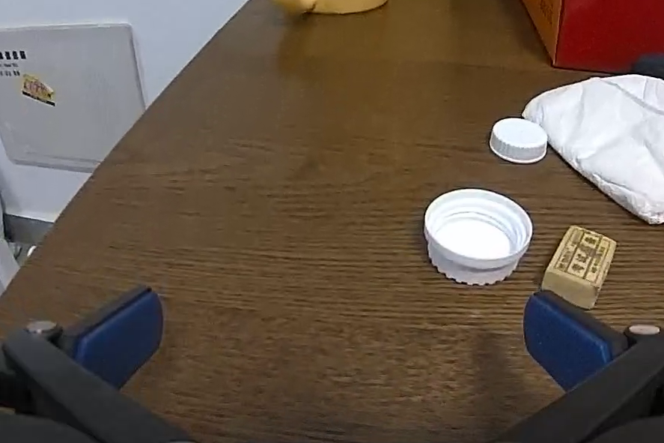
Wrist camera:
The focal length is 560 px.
Prompt: which one is more distant the smaller white cap @ [517, 139] or the upturned white lid @ [479, 234]
Answer in a sentence.
Response: Of the smaller white cap @ [517, 139] and the upturned white lid @ [479, 234], the camera is farther from the smaller white cap.

Prompt: Seen from the camera, which is farther off, the small tan block @ [579, 263] or the brown table @ [314, 132]? Answer in a sentence.
Response: Looking at the small tan block @ [579, 263] and the brown table @ [314, 132], the one further back is the brown table.

Prompt: How far is the smaller white cap @ [517, 139] located from the upturned white lid @ [479, 234]? Answer in a sentence.
Response: The Euclidean distance from the smaller white cap @ [517, 139] to the upturned white lid @ [479, 234] measures 0.084 meters.

Prompt: teleop here, will the smaller white cap @ [517, 139] fit between the pads at 0.02 meters open?
Response: nope

